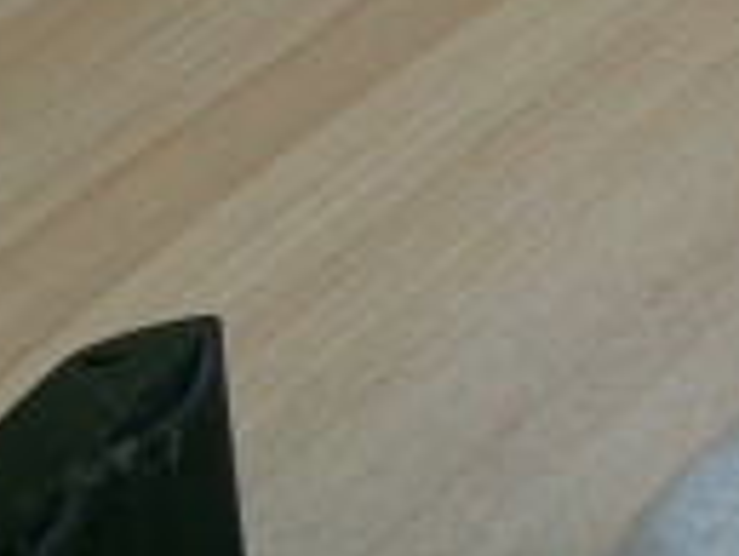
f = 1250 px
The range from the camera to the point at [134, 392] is 9.2 centimeters.
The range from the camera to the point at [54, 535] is 7.5 centimeters.
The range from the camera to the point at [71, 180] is 16.1 centimeters.
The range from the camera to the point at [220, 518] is 9.9 centimeters.
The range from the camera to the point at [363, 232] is 14.7 centimeters.
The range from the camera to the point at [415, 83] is 15.8 centimeters.
